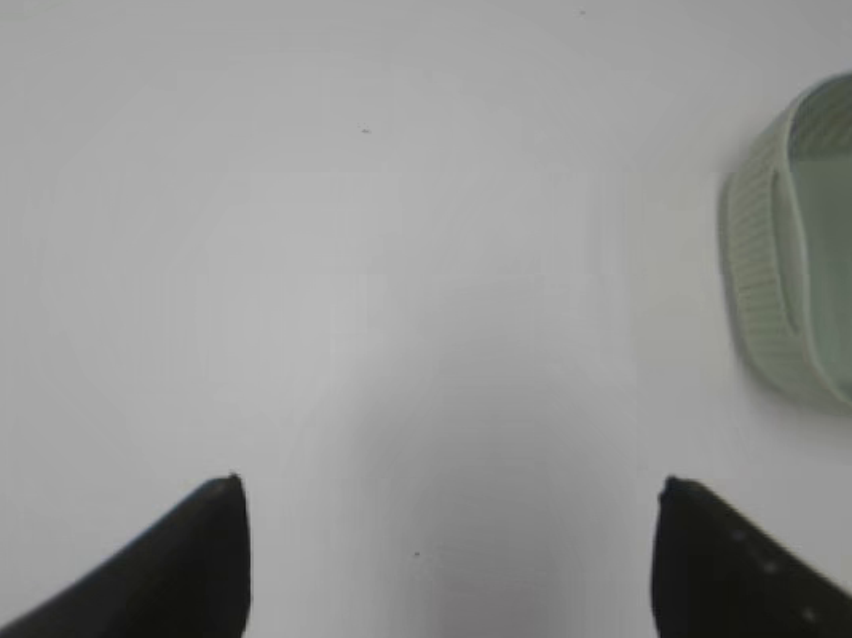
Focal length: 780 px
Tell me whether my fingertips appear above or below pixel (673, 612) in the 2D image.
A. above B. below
A. above
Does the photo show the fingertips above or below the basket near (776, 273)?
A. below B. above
A. below
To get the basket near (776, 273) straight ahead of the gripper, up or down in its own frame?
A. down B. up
A. down
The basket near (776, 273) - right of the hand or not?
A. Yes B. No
A. Yes
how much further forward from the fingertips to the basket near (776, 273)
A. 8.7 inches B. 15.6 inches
A. 8.7 inches
